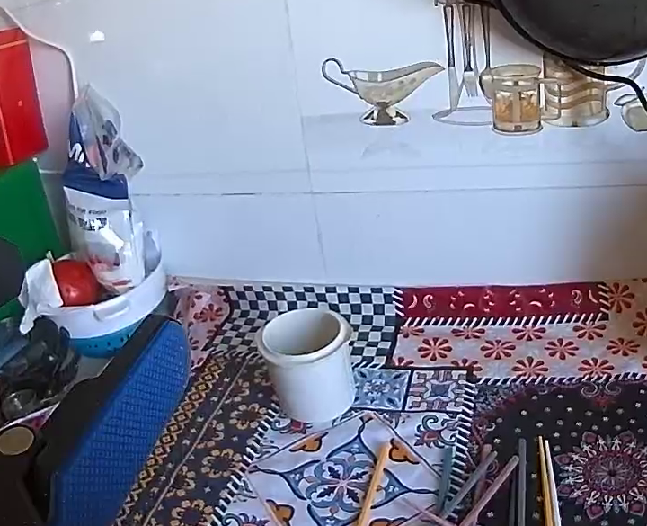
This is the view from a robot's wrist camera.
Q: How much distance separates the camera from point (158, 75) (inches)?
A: 25.9 inches
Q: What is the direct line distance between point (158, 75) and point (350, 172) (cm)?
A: 27.7 centimeters
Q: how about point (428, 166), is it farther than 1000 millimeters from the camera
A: no
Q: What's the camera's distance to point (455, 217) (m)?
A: 0.630 meters
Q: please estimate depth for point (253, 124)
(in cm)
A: 65.0 centimeters
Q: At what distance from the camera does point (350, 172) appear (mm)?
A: 642 millimeters
